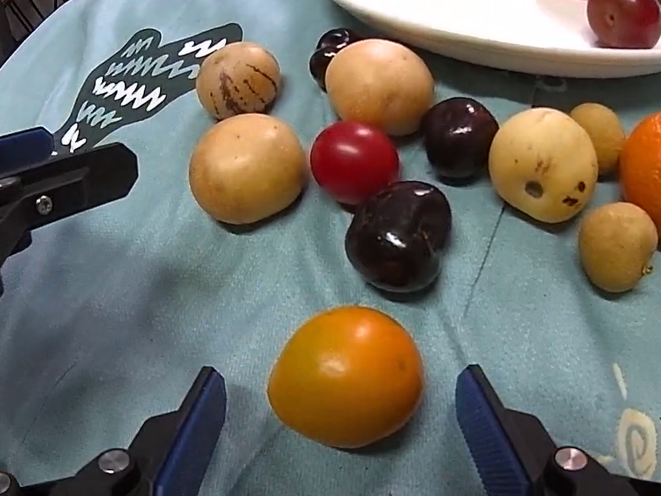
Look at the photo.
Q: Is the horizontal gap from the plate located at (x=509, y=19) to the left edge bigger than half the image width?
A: yes
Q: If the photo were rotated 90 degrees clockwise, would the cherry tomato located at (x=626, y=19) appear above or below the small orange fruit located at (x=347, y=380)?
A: below
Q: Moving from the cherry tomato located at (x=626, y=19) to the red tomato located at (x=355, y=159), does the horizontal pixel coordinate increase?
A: no
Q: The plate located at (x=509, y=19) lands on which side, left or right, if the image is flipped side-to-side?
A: left
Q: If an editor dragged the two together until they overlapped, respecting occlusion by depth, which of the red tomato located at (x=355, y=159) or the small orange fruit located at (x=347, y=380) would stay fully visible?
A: the small orange fruit
